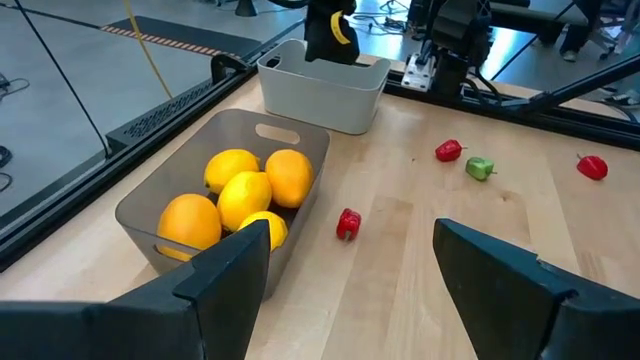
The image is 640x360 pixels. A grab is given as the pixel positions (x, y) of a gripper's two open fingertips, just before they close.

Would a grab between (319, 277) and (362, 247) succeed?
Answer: No

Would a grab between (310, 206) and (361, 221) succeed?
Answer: No

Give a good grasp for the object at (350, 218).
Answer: [[328, 224], [367, 234]]

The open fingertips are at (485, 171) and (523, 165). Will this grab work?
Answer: No

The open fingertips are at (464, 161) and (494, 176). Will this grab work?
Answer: Yes

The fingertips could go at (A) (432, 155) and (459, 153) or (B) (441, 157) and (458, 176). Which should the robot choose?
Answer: A

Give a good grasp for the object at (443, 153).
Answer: [[436, 144], [457, 166]]

